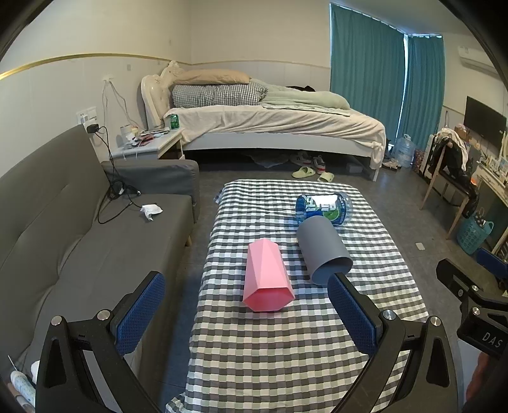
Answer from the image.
Question: Is the 4 cm opening of the gripper wide enough for the pink faceted cup located at (267, 280)?
Answer: Nope

Question: Using the wrist camera's axes, express the position of the pink faceted cup located at (267, 280) relative to the grey round cup located at (324, 251) as left/right, up/down and forward/back distances. (Unit: centimeters) Positive means right and down and forward.
Answer: [-8.9, +2.9, -3.3]

